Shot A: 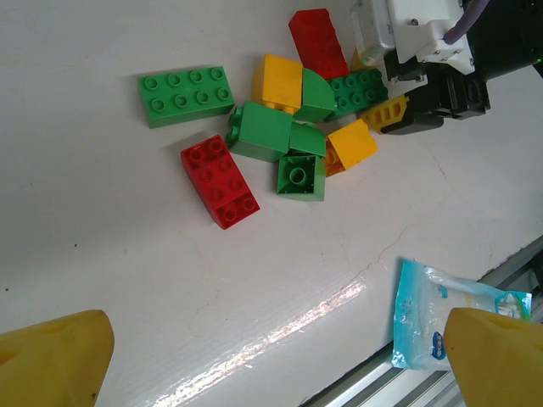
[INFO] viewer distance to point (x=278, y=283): 27 cm
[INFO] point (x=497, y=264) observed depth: 36 cm
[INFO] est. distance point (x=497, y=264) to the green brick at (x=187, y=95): 36 cm
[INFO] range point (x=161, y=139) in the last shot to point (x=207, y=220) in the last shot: 7 cm
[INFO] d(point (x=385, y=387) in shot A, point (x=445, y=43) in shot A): 27 cm
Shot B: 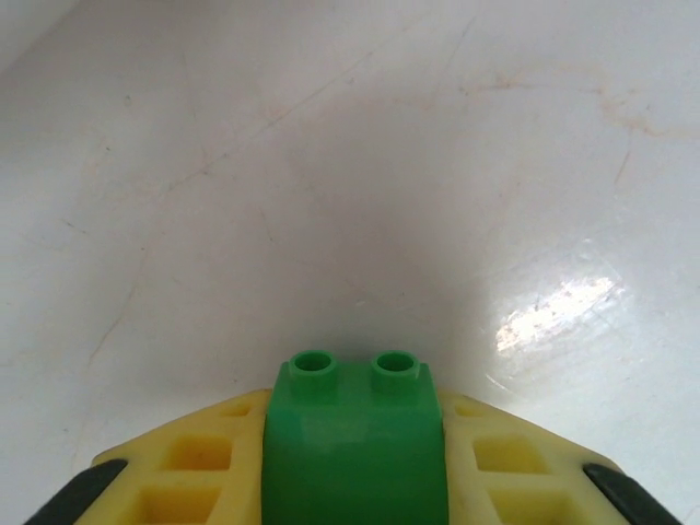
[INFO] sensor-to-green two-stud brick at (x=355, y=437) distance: 7 cm
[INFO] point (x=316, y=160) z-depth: 9 cm
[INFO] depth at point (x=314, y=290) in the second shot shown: 10 cm
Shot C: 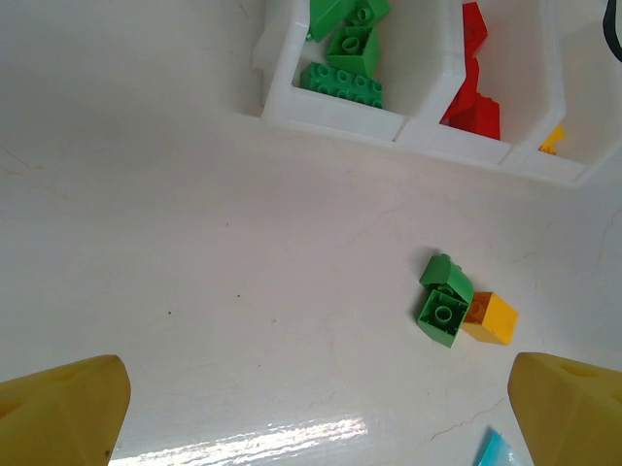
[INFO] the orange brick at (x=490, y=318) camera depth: 32 cm
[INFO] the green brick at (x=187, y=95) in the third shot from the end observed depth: 24 cm
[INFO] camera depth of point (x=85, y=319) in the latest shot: 21 cm
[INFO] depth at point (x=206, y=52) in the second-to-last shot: 9 cm
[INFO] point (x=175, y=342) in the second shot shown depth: 10 cm
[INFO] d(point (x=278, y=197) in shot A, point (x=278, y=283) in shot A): 7 cm
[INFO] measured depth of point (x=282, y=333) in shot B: 10 cm
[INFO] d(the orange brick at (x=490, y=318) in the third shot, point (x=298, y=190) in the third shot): 19 cm
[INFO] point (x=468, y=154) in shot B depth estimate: 9 cm
